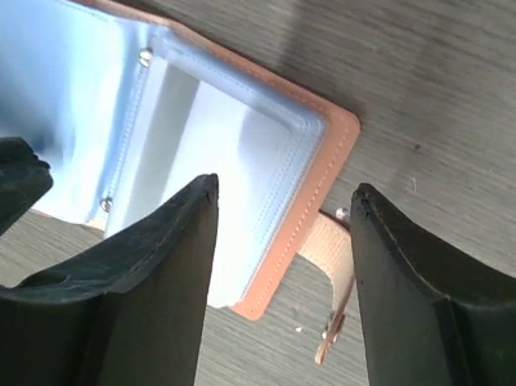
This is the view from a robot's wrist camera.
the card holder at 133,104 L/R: Left
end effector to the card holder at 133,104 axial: 0.04m
